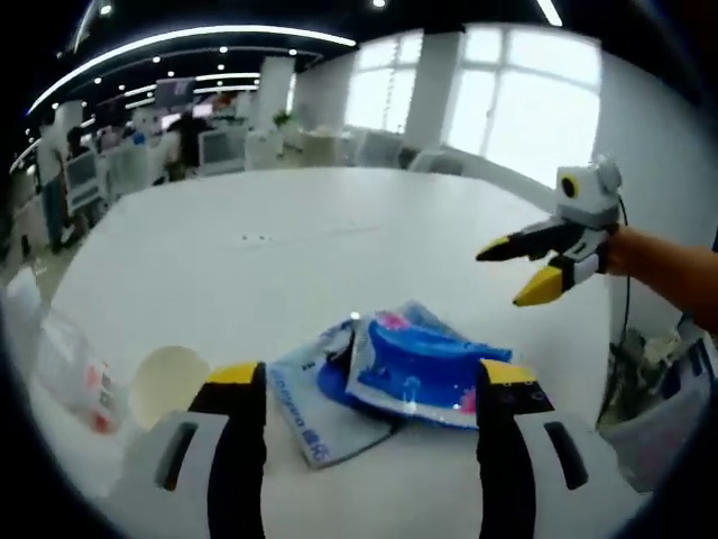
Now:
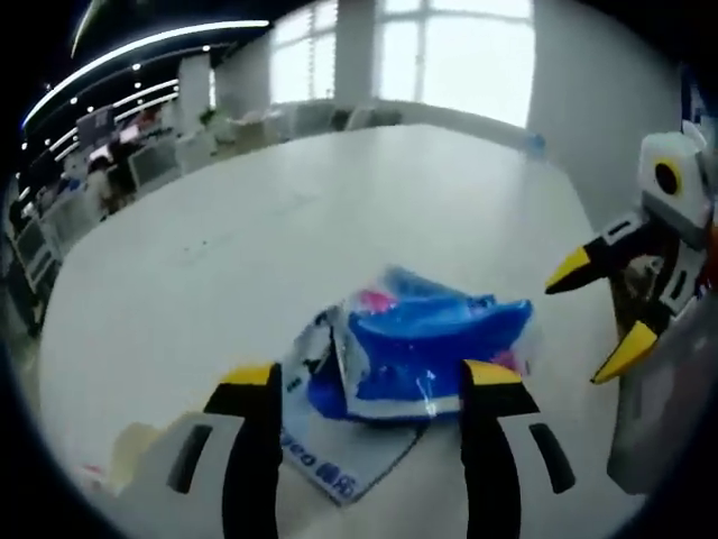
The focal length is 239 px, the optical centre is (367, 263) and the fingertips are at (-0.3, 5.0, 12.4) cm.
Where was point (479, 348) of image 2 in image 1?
[463, 377]
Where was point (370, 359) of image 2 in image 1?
[375, 358]
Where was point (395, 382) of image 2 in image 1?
[388, 381]
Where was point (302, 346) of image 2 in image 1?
[325, 340]
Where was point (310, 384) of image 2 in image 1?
[322, 368]
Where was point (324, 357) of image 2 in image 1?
[341, 351]
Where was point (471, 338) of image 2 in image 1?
[460, 366]
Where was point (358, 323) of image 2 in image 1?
[375, 330]
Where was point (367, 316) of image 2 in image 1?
[383, 328]
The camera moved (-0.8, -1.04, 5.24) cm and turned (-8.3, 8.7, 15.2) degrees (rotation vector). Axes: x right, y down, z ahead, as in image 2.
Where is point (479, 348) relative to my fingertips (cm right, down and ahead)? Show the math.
Same point in image 1: (463, 377)
Lens distortion: too large to triangulate
Depth by eye ≈ 14.3 cm
Right of the camera ≈ 7.6 cm
Down from the camera ≈ 5.8 cm
From the fingertips = (right, down, depth) − fingertips = (7.6, 5.8, 14.3) − (-0.3, 5.0, 12.4) = (7.9, 0.8, 1.9) cm
Would closing now pinch that exact spot? no
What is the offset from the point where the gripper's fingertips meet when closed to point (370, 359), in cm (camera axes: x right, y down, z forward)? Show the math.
Same point in image 1: (375, 358)
Lens distortion: small
Corrected for the turn = (375, 358) rotated by (8.3, -8.7, -15.2) degrees = (359, 320)
Shift in y = 320 − 359 = -39 px
Pixels from centre = 320 − 263 = 57 px
Depth = (focal length × move down − pixels from centre × move ahead) ÷ shift = (239 × (-1.04) − 57 × 5.24) ÷ (-39) = (-248.56 − 298.68) ÷ (-39) = -547.24 ÷ (-39) = 14.0 cm
Right of the camera ≈ 0.1 cm
Down from the camera ≈ 6.0 cm
From the fingertips = (right, down, depth) − fingertips = (0.1, 6.0, 14.0) − (-0.3, 5.0, 12.4) = (0.4, 1.0, 1.6) cm
Would closing now pinch that exact spot? no
